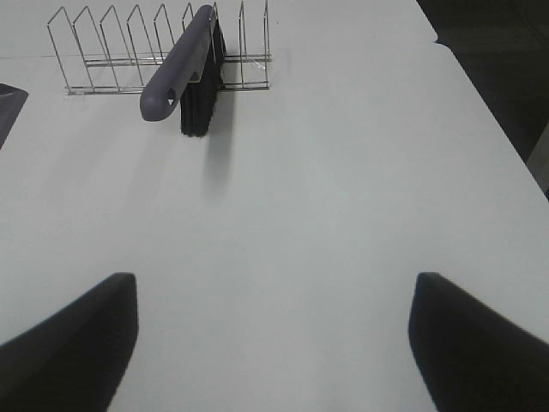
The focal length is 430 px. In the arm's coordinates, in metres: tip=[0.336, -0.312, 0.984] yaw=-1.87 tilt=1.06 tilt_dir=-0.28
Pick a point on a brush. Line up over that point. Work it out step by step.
Brush: at (184, 64)
Spot straight below the gripper: below the image
Error right in the image ≈ -0.089 m
Error up in the image ≈ 0.328 m
Image right, in the arm's axes = (cos(yaw), sin(yaw)) = (cos(-1.87), sin(-1.87)) = (-0.295, -0.956)
Image up, in the arm's axes = (-sin(yaw), cos(yaw)) = (0.956, -0.295)
Move = error right × image right + error up × image up = -0.089 × (-0.295, -0.956) + 0.328 × (0.956, -0.295) = (0.340, -0.012) m
New position = tip + move = (0.336, -0.312) + (0.340, -0.012) = (0.676, -0.324) m
Distance to move = √(0.340² + (-0.012)²) = 0.340 m
Lined up before the move (within 0.02 m)? 0.340 ≥ 0.02, so no
